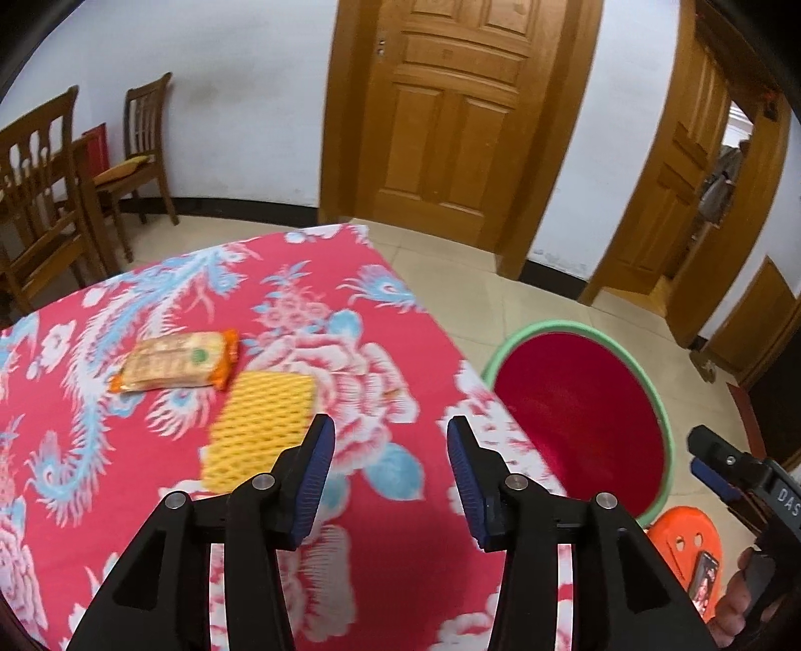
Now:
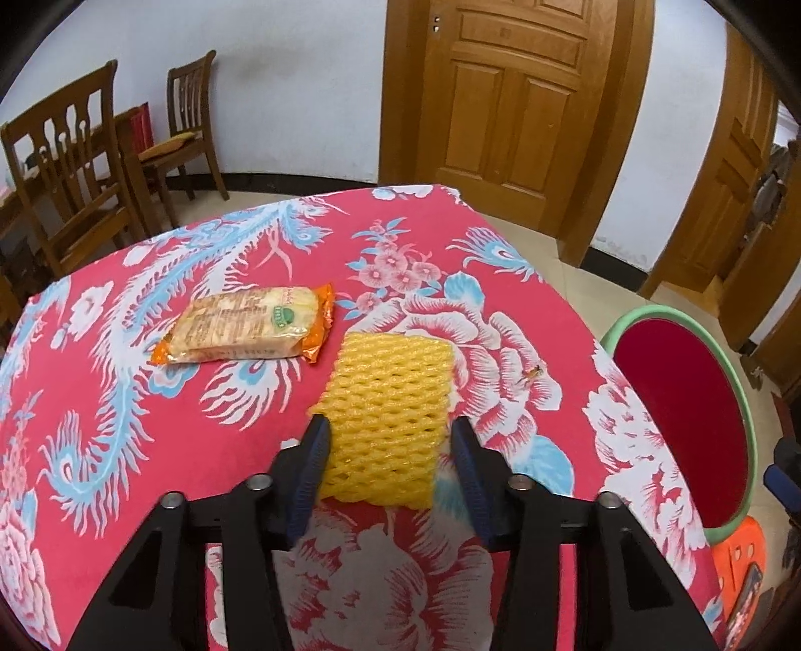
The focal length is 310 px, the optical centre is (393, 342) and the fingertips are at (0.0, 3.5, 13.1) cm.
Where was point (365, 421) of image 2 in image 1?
[247, 436]
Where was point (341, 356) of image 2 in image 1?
[234, 388]
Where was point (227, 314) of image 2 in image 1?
[162, 354]
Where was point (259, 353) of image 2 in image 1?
[185, 383]
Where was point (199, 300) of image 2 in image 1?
[143, 341]
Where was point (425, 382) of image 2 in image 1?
[291, 407]
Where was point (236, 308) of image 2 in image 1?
[168, 349]
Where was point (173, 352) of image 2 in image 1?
[125, 383]
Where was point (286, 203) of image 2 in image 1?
[214, 249]
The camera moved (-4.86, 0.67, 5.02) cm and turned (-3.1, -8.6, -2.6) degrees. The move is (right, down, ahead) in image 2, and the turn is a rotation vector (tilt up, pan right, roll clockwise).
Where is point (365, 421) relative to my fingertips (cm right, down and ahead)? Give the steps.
Match in image 1: (247, 436)
Lens distortion: too large to triangulate
Estimated depth ≈ 13.0 cm
Right of the camera = (x − centre x) × depth / focal length = (365 − 393) × 13.0 / 310 = -1.2 cm
Down from the camera = (y − centre y) × depth / focal length = (421 − 342) × 13.0 / 310 = 3.3 cm
From the fingertips = (right, down, depth) − fingertips = (-1.2, 3.3, 13.0) − (0.0, 3.5, 13.1) = (-1.2, -0.2, -0.1) cm
Would closing now pinch that exact spot? yes
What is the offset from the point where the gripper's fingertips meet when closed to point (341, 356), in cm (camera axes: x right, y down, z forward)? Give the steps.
Match in image 1: (234, 388)
Lens distortion: too large to triangulate
Estimated depth ≈ 15.1 cm
Right of the camera = (x − centre x) × depth / focal length = (341 − 393) × 15.1 / 310 = -2.5 cm
Down from the camera = (y − centre y) × depth / focal length = (356 − 342) × 15.1 / 310 = 0.7 cm
From the fingertips = (right, down, depth) − fingertips = (-2.5, 0.7, 15.1) − (0.0, 3.5, 13.1) = (-2.5, -2.8, 2.0) cm
Would closing now pinch that exact spot? no
